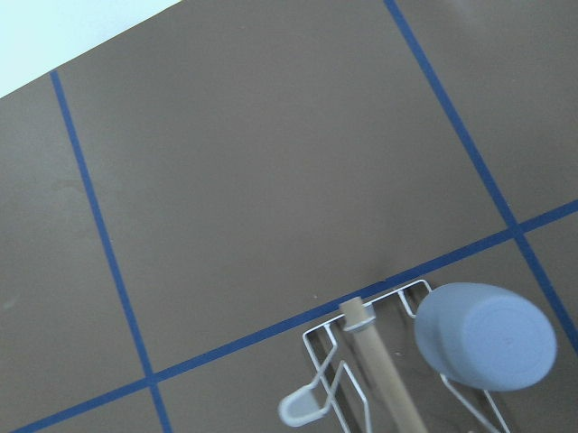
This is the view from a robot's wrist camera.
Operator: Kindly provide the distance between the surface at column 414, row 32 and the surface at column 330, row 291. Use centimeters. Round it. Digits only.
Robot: 29
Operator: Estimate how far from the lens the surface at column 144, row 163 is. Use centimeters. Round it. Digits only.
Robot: 50
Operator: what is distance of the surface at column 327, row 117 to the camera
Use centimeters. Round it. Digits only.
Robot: 46
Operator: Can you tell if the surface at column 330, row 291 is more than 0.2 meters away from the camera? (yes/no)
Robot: yes
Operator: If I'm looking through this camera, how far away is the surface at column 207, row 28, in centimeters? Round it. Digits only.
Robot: 50
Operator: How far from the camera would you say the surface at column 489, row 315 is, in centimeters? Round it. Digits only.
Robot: 25
